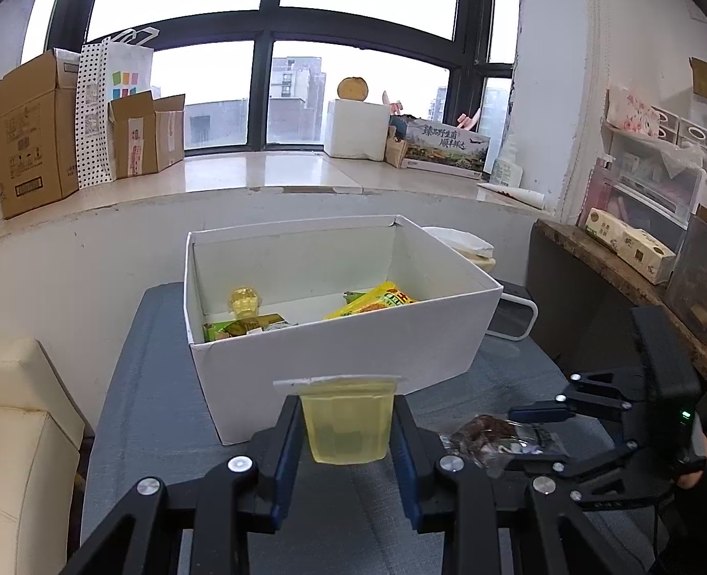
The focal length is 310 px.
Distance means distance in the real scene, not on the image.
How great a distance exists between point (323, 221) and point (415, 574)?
0.39 metres

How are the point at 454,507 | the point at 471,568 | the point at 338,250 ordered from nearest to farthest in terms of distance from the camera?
the point at 471,568 < the point at 454,507 < the point at 338,250

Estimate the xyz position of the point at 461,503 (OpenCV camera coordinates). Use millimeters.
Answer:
(26, 50, 58)

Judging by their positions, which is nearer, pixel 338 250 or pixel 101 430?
pixel 101 430

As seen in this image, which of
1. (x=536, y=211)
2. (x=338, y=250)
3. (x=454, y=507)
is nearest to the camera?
(x=454, y=507)

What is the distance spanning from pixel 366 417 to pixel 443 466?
0.119 feet

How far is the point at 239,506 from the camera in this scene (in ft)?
0.20

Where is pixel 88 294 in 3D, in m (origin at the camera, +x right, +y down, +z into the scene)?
(-0.517, -0.003, 0.451)

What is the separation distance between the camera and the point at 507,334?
0.41 metres

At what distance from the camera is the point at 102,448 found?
19.5 cm

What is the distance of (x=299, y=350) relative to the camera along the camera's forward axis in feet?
0.69

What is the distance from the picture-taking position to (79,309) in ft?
1.50

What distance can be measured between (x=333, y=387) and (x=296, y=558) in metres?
0.17

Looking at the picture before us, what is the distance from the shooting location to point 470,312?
0.920ft

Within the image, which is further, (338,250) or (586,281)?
(586,281)

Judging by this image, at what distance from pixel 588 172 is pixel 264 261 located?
86.2cm

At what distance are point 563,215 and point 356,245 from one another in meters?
0.66

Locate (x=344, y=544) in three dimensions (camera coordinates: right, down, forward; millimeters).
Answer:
(-5, 187, 173)

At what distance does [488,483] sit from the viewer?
0.06 metres

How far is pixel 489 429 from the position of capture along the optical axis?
0.723 ft

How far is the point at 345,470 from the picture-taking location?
0.23 meters

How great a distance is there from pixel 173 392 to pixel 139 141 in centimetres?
64.3

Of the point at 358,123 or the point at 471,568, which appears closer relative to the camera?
the point at 471,568
